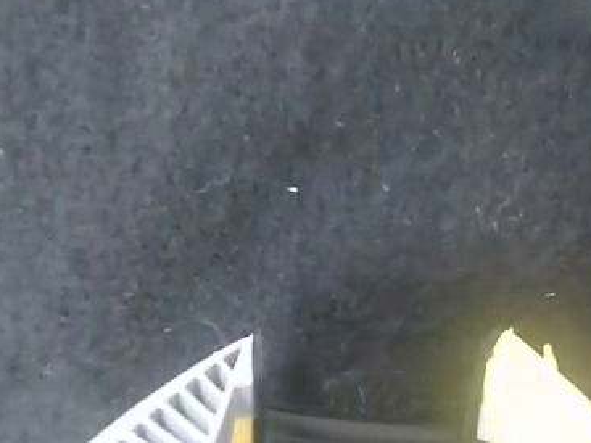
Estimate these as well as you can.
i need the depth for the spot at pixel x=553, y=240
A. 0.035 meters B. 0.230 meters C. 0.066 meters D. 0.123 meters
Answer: D
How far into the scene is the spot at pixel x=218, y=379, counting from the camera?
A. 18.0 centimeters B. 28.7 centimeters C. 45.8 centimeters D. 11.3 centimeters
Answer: D
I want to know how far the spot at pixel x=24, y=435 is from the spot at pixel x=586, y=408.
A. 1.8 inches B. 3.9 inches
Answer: B
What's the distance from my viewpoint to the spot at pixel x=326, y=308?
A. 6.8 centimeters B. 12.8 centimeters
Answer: B
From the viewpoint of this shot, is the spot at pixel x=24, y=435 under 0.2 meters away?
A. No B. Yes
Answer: B
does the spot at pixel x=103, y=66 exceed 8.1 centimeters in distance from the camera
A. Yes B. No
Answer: A
